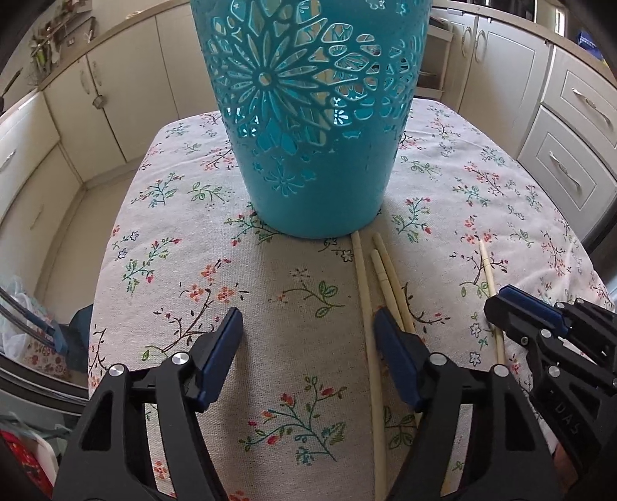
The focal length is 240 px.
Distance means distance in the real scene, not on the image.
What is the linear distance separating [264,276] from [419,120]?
0.305 meters

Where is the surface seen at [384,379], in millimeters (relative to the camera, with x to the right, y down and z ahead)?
(38, 63, 100)

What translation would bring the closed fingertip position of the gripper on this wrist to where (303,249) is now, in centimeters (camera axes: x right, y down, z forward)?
(-0.2, -3.5, 1.7)

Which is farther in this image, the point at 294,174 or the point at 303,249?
the point at 303,249

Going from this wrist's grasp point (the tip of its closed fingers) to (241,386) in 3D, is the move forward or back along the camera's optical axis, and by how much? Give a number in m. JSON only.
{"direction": "back", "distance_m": 0.032}

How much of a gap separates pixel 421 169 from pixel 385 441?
221mm

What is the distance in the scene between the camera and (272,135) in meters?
0.089

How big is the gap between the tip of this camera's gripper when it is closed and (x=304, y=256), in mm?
34

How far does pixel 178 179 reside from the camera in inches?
7.52

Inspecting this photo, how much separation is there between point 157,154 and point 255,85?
221 mm

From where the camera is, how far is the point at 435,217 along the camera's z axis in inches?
6.49

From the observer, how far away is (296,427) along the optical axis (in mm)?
87

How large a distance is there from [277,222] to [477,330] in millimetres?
141

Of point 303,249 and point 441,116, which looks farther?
point 441,116

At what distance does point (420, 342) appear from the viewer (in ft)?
0.272

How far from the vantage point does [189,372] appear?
2.65 inches

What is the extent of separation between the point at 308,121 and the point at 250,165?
0.043 meters

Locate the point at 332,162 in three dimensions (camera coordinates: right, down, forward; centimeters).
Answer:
(1.1, -3.8, 9.8)

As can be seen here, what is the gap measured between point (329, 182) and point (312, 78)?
52 millimetres

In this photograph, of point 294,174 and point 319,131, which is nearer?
point 319,131

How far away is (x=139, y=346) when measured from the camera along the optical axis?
0.105m

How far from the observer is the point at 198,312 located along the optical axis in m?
0.122

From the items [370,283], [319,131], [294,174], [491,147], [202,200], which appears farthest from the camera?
[491,147]

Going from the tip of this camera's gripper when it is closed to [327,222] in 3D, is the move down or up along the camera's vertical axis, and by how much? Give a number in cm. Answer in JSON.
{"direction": "up", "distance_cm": 5.0}

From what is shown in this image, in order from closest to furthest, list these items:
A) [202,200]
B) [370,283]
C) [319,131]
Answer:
1. [319,131]
2. [370,283]
3. [202,200]

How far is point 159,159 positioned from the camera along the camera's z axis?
0.699ft

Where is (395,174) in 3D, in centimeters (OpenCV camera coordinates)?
(8.0, -6.8, 19.5)
